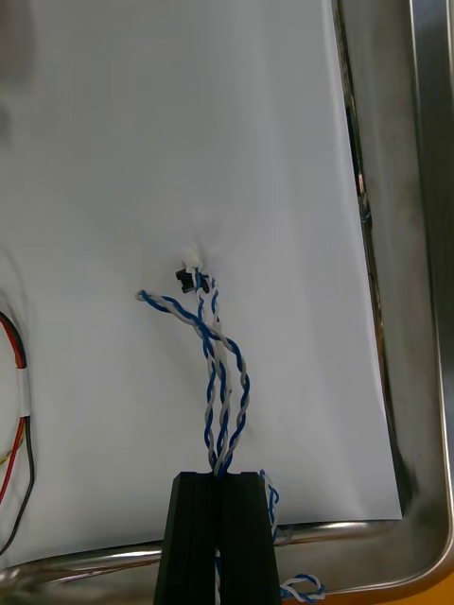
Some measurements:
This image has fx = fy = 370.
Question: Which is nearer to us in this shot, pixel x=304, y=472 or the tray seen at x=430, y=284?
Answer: The tray seen at x=430, y=284.

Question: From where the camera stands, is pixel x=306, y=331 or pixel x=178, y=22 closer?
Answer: Pixel x=178, y=22.

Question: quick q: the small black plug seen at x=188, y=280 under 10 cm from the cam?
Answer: Nope.

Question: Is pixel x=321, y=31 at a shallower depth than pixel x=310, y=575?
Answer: Yep.

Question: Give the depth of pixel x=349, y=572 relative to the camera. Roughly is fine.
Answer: 16 cm.

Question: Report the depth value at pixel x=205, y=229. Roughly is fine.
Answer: 14 cm.

